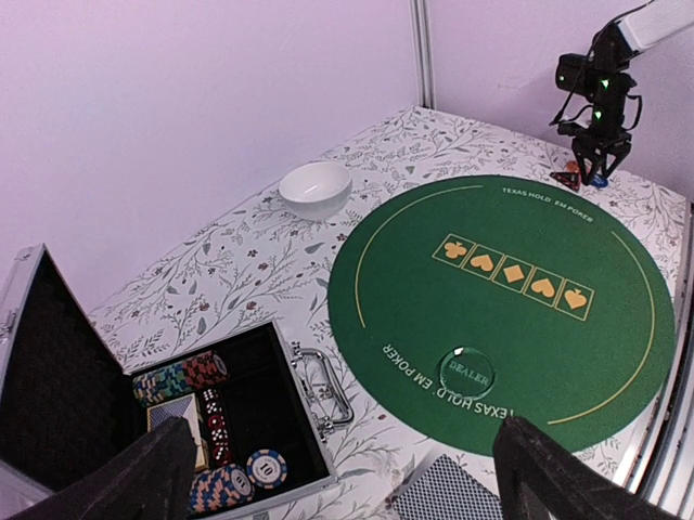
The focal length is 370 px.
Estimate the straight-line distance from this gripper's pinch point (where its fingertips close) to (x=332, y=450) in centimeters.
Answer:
27.6

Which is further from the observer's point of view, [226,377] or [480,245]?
[480,245]

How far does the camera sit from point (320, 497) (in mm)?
295

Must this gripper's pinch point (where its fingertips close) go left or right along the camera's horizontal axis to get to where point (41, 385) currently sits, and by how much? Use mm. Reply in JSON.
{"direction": "left", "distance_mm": 238}

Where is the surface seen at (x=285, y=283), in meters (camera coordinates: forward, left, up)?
(0.507, 0.081, -0.039)

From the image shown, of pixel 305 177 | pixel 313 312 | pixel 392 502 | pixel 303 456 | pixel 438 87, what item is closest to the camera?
pixel 392 502

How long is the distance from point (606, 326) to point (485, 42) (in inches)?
26.36

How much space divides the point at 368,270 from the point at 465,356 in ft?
0.597

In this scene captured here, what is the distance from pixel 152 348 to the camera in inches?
17.95

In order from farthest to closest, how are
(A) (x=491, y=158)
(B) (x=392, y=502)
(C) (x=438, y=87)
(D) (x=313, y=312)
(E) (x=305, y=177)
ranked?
1. (C) (x=438, y=87)
2. (A) (x=491, y=158)
3. (E) (x=305, y=177)
4. (D) (x=313, y=312)
5. (B) (x=392, y=502)

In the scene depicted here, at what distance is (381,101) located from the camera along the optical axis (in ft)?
2.723

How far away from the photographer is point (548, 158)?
2.107 feet

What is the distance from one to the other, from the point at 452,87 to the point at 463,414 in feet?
2.637

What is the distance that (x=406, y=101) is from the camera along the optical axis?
0.894m

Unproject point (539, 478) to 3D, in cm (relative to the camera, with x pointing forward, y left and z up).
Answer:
(6.7, -4.6, -5.2)

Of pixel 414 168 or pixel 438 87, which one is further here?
pixel 438 87

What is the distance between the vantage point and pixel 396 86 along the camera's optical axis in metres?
0.845

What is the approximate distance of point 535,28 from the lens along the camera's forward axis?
0.604 m

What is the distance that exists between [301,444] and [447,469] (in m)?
0.140

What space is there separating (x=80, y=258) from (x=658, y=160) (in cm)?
109.3

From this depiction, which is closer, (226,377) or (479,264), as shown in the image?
(226,377)

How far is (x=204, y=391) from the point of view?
0.376m

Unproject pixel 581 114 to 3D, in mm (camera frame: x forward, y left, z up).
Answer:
(582, -463, 274)

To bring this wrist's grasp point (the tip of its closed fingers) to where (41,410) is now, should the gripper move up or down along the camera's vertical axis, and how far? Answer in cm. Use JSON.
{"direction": "down", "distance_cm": 6.6}

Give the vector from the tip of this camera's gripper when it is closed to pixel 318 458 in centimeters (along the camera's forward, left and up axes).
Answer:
(20.0, 2.3, -12.9)

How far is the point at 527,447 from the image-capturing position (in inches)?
2.94

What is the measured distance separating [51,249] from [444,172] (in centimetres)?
67.8
